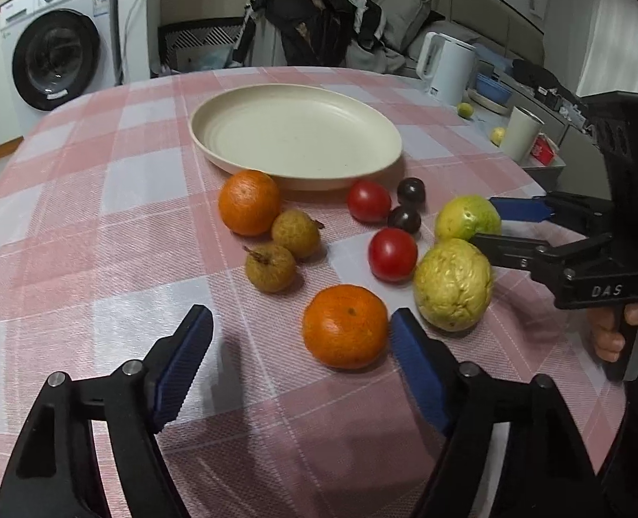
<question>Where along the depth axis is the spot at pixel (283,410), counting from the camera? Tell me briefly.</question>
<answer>It's 4.7 inches away.</answer>
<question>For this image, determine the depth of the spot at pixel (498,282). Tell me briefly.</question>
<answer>The depth is 7.5 inches.</answer>
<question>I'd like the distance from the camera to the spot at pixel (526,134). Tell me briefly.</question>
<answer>The camera is 19.8 inches from the spot at pixel (526,134).</answer>
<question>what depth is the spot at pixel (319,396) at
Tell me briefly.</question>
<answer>About 5.0 inches.</answer>
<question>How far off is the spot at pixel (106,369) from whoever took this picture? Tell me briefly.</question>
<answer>4.3 inches, roughly.</answer>
